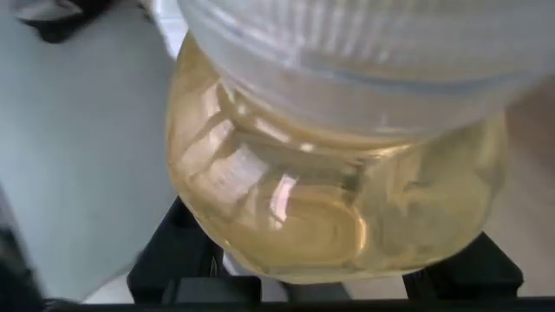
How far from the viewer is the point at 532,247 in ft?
0.954
